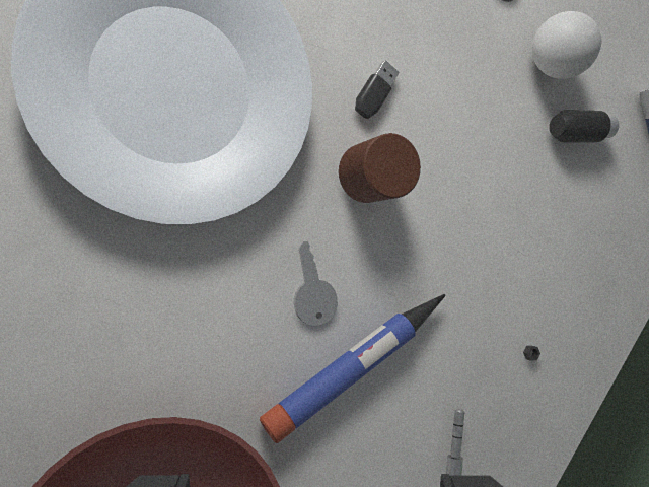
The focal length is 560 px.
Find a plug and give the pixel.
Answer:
(375,90)

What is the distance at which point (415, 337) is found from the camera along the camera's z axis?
1.166 feet

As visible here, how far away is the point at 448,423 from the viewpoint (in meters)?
0.36

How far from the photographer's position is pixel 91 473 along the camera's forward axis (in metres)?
0.27

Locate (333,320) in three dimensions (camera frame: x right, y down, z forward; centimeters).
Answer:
(0.5, 4.5, 33.4)

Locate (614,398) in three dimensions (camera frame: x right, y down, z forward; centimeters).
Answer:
(37.1, 19.8, 72.0)

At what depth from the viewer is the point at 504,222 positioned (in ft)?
1.26

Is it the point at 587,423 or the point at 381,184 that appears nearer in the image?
the point at 381,184

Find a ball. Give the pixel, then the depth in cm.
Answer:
(567, 45), 35.9 cm

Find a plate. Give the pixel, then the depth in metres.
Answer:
[164, 100], 0.293 metres

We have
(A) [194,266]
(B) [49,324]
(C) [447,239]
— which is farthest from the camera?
(C) [447,239]

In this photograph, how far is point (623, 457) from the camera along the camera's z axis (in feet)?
2.16

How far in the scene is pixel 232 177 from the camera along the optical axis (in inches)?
11.78

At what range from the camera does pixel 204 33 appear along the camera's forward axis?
30.2cm

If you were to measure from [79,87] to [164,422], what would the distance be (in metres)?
0.17

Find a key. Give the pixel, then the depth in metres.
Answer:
(313, 292), 0.326 metres

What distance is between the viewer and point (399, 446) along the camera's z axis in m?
0.35

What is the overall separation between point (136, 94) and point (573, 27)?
27.1 cm

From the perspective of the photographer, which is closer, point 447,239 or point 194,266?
point 194,266

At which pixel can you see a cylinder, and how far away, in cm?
[379, 168], 30.7 cm

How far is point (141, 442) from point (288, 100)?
19.4 cm

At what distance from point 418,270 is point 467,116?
0.357 ft

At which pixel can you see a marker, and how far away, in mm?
(345, 371), 318 mm
